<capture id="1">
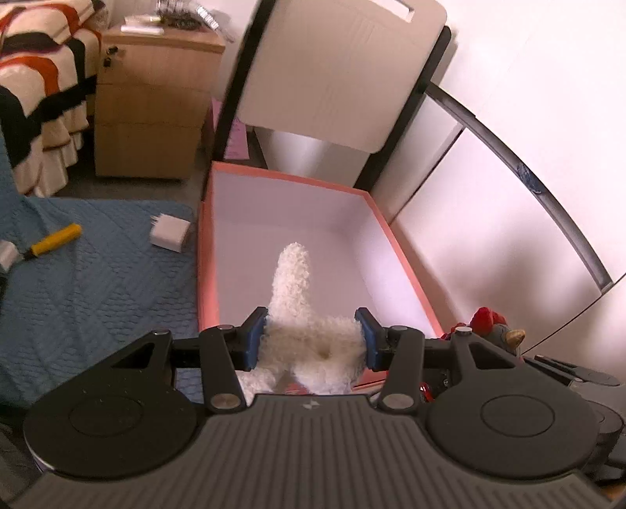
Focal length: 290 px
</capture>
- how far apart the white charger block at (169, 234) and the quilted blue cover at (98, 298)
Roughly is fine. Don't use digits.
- one hundred fifty-two millimetres
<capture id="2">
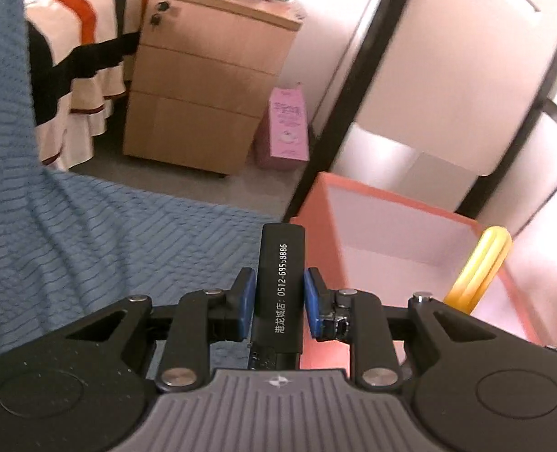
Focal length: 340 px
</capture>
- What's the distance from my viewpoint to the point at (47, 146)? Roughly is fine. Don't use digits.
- four hundred fifty-eight millimetres
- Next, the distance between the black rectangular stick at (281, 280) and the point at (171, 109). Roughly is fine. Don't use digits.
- nine hundred thirty-two millimetres
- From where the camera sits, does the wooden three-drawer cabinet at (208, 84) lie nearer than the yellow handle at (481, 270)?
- no
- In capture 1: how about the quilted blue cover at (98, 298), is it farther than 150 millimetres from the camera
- yes
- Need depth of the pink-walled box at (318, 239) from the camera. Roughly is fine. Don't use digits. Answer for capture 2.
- four hundred two millimetres
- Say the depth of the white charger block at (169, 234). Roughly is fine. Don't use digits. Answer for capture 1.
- four hundred sixteen millimetres
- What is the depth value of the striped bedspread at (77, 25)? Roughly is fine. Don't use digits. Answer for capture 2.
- four hundred eighty-three millimetres
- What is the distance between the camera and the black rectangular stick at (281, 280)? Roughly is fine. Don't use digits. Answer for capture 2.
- one hundred forty-four millimetres
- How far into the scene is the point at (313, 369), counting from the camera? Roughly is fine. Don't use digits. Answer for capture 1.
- one hundred twenty-two millimetres
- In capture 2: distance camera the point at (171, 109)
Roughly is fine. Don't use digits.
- nine hundred thirty-seven millimetres
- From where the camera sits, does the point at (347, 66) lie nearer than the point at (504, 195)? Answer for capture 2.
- no
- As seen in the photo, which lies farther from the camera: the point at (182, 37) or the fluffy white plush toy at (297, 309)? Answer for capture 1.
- the point at (182, 37)
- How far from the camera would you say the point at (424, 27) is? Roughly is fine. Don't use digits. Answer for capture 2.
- three hundred thirty-nine millimetres
